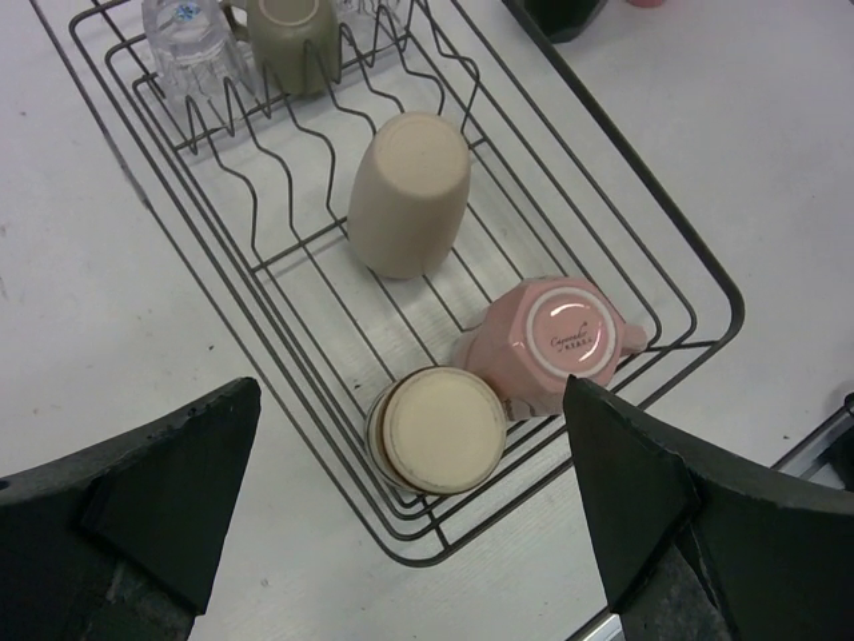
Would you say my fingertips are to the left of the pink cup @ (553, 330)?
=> Yep.
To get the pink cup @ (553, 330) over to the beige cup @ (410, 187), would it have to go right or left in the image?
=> Left.
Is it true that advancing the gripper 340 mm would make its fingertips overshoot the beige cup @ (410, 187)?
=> Yep.
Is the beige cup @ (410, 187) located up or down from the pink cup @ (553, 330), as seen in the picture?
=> Up.
